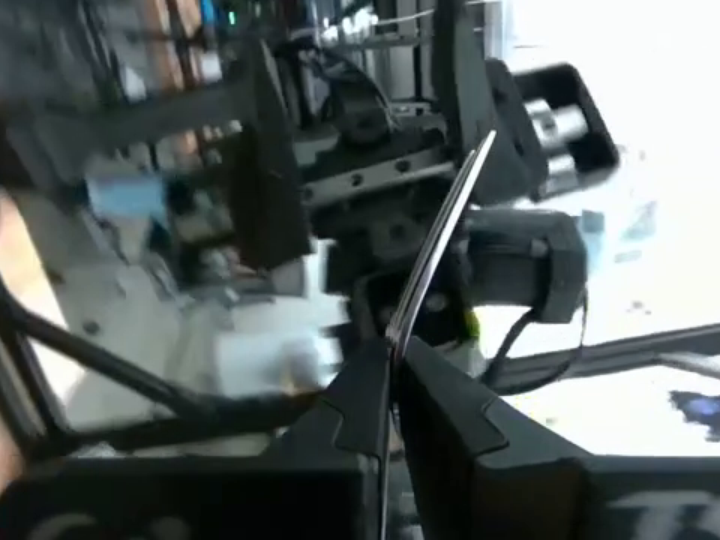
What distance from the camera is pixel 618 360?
638 millimetres

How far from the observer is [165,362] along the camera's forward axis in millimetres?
3338

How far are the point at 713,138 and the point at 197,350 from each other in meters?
3.834

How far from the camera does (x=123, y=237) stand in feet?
8.868

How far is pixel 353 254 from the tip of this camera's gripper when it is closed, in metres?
0.108

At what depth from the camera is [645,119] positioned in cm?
288.5

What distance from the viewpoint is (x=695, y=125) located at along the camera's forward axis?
2.600 m

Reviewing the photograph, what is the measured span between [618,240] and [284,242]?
3.108 metres

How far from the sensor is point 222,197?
0.202 m

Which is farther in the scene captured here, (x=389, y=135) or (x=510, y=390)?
(x=510, y=390)

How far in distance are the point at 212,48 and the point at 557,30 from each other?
2.857 m

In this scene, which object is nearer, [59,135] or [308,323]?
[59,135]

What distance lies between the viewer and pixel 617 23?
9.902ft

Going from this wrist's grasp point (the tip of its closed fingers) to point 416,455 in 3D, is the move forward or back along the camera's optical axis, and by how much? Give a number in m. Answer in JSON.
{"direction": "back", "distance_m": 0.023}

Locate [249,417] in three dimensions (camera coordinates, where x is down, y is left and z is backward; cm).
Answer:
(18.1, 13.5, -58.9)

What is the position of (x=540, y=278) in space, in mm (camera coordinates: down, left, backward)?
(5, -98, -267)

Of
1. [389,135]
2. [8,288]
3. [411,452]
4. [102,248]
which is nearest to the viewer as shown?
[411,452]

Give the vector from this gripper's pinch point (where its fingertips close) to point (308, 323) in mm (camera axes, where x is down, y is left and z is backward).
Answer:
(466, 483, -4312)

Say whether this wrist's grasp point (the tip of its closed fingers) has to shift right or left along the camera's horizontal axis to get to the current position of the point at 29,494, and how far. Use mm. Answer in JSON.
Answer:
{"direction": "left", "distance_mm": 32}

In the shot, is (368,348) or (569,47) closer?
(368,348)

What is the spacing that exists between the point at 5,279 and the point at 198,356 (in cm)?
372.9

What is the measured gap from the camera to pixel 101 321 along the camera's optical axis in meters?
2.486

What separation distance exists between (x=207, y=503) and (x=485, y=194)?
17.2 centimetres

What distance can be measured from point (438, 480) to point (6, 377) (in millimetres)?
632

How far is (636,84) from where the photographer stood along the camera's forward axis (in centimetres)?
293.5

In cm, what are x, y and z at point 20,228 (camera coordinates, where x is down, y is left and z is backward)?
(-5.5, 45.1, -62.7)

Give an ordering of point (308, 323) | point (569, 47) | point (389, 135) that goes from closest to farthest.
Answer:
1. point (389, 135)
2. point (569, 47)
3. point (308, 323)
